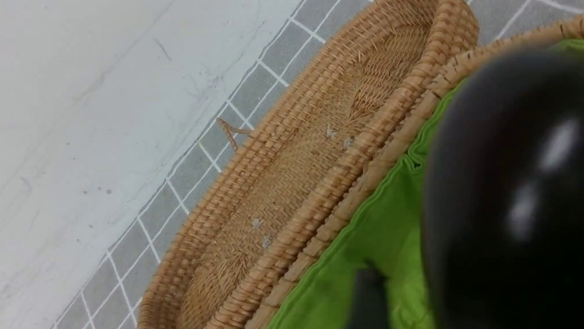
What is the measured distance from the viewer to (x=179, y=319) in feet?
1.133

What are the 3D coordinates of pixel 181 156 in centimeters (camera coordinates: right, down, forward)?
(-10.4, -0.8, 49.1)

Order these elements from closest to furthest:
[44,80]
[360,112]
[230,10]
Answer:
[360,112]
[44,80]
[230,10]

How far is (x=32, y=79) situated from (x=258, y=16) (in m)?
0.194

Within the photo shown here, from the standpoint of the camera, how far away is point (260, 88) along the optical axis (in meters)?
0.452

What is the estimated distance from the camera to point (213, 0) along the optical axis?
0.450 m

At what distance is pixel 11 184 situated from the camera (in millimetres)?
437

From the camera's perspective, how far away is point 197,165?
0.470 metres

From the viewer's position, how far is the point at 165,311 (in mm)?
349

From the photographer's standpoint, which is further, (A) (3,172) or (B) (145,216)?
(B) (145,216)

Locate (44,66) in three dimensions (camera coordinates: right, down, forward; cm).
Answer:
(-18.8, -7.5, 40.1)

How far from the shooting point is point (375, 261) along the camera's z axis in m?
0.221

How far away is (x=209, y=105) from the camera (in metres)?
0.482

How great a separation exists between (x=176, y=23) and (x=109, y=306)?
0.858 ft

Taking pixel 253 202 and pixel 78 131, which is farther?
pixel 78 131

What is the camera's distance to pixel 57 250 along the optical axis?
19.44 inches

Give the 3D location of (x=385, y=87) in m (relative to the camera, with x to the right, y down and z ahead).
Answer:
(0.061, -0.050, 0.339)

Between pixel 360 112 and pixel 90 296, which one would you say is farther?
pixel 90 296

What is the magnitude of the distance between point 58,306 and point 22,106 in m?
0.221

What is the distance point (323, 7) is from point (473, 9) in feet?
0.446

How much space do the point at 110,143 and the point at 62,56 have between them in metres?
0.093

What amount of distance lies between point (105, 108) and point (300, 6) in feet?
0.621

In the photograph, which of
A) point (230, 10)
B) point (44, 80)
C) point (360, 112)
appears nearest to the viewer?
point (360, 112)
